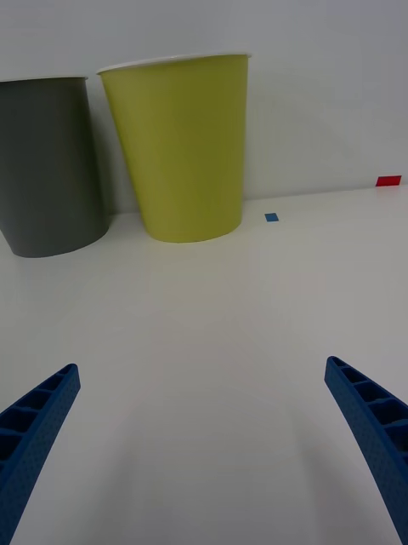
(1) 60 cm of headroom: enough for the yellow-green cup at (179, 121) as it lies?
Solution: Yes.
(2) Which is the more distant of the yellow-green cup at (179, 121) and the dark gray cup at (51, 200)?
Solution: dark gray cup
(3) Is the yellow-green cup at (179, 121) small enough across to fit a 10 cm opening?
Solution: No.
